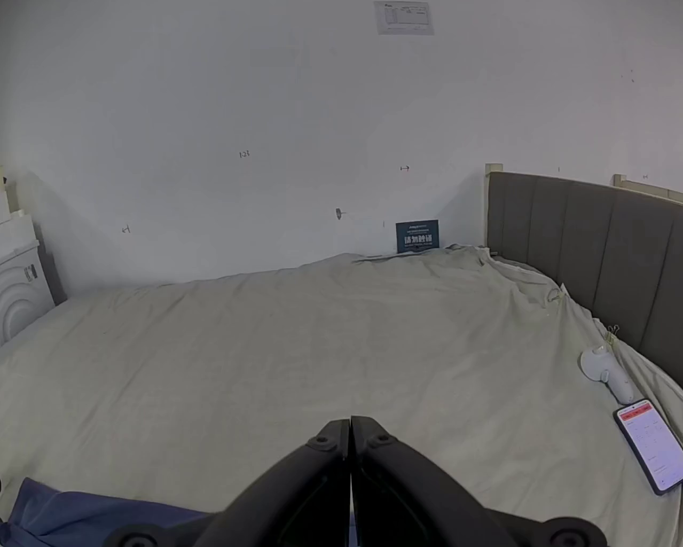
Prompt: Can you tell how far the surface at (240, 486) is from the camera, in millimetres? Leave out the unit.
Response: 322

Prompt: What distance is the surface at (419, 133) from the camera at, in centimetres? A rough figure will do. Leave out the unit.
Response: 108

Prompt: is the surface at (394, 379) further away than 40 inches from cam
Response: No

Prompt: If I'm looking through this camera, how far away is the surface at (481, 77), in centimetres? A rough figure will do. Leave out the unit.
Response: 99

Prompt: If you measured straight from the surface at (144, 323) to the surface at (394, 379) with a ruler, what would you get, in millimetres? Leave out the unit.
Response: 769

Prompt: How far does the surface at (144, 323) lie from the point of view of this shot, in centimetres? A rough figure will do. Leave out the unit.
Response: 81

